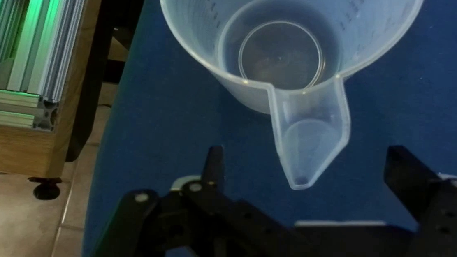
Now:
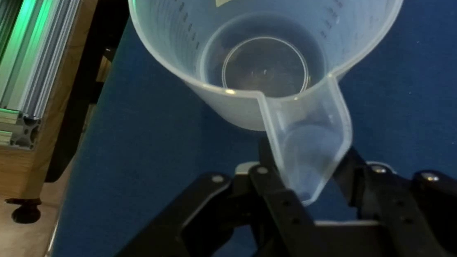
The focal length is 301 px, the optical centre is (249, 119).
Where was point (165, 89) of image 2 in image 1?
[183, 74]
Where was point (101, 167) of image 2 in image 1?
[126, 150]
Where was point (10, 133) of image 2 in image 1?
[32, 116]
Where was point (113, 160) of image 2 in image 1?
[137, 144]
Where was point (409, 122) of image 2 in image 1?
[418, 107]
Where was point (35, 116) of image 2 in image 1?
[54, 99]
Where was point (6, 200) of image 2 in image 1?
[29, 178]
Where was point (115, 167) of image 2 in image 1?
[139, 151]
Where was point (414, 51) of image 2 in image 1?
[426, 36]
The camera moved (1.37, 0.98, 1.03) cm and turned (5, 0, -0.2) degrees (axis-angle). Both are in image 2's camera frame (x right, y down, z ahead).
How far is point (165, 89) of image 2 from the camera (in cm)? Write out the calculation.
Same point in image 1: (183, 74)
Lens distortion: small
Without the rotation = (183, 74) rotated by (-5, 0, 0.2) degrees = (184, 100)
Disparity in x = 184 - 165 = 19 px
Pixels from centre = 184 - 249 = -65 px
Depth = (focal length * move right - pixels from centre * move ahead) / disparity = (301 * 1.37 - (-65) * 1.03) / 19 = (412.37 - (-66.95)) / 19 = 479.32 / 19 = 25.2 cm
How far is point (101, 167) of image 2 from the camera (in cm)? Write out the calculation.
Same point in image 1: (126, 150)
Lens distortion: small
Without the rotation = (126, 150) rotated by (-5, 0, 0.2) degrees = (124, 176)
Disparity in x = 124 - 101 = 23 px
Pixels from centre = 124 - 249 = -125 px
Depth = (focal length * move right - pixels from centre * move ahead) / disparity = (301 * 1.37 - (-125) * 1.03) / 23 = (412.37 - (-128.75)) / 23 = 541.12 / 23 = 23.5 cm
